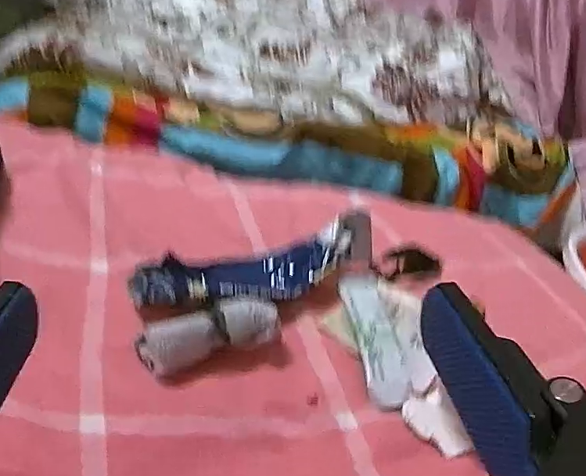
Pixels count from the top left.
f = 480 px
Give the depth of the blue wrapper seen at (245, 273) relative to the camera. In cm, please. 24.9 cm
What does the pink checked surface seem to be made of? Woven fabric
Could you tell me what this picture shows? A gripper's dark jaws reach over a bed with a pink checked cover, where a few crumpled wrappers and a grey roll lie in front of patterned bedding.
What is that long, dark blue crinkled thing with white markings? It looks like a crumpled wrapper or packet.
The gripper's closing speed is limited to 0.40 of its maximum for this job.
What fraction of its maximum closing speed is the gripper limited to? The gripper is limited to 0.40 of its maximum closing speed.
